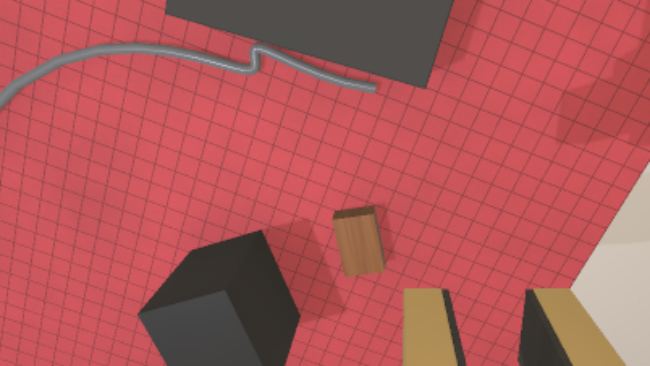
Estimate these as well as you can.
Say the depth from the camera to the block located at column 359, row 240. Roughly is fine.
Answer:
240 mm
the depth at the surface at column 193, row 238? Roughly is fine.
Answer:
267 mm
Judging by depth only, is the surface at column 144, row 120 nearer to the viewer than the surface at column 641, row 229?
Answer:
yes
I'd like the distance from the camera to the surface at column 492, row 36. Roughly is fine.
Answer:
204 mm
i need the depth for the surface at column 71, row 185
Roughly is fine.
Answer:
266 mm
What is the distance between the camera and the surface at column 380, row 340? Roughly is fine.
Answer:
274 mm
